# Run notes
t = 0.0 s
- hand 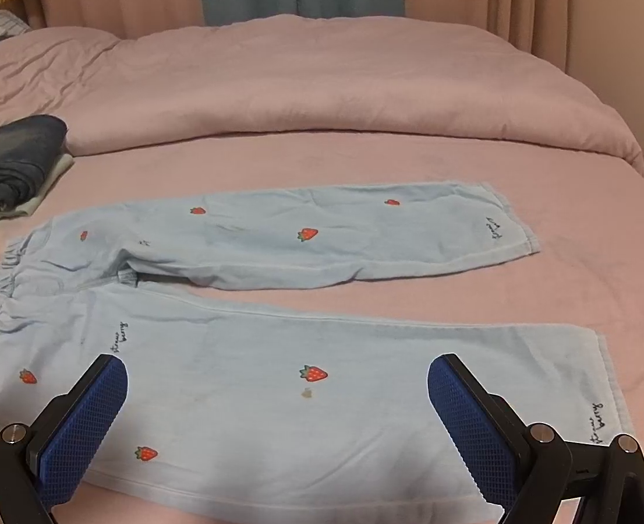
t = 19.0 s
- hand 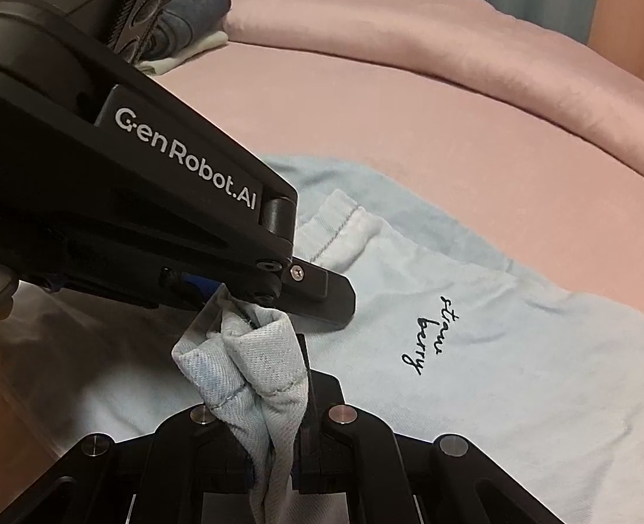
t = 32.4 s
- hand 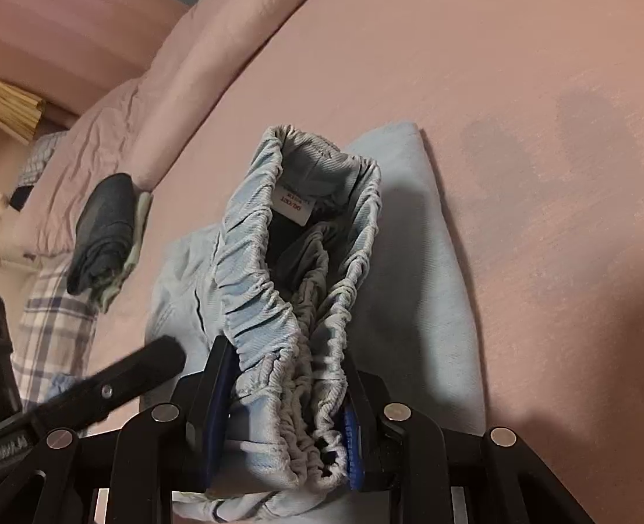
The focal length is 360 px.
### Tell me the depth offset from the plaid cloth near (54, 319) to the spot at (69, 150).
0.262m

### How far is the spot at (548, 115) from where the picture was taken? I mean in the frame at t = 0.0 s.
0.457m

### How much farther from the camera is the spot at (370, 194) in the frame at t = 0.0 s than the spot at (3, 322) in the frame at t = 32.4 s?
0.252m

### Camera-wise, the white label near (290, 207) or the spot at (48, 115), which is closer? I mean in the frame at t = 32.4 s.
the white label near (290, 207)

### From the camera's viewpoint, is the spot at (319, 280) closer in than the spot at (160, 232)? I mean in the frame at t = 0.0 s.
yes

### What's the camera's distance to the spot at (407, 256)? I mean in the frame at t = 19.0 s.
0.166m

